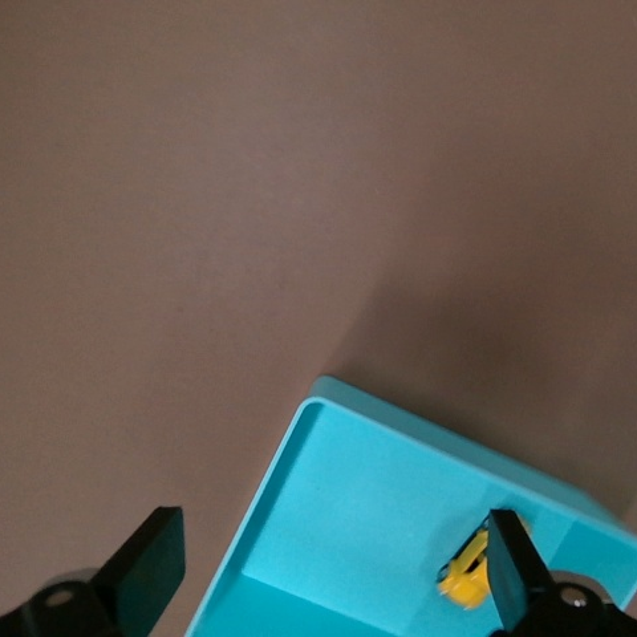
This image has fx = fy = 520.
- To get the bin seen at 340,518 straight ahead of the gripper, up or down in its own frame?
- In the tool frame, the vertical direction toward the bin seen at 340,518 is down.
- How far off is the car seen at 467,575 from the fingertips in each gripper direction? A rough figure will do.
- About 10 cm right, 21 cm down and 31 cm forward.
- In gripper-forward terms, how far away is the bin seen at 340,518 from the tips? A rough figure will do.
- 31 cm in the pointing direction.
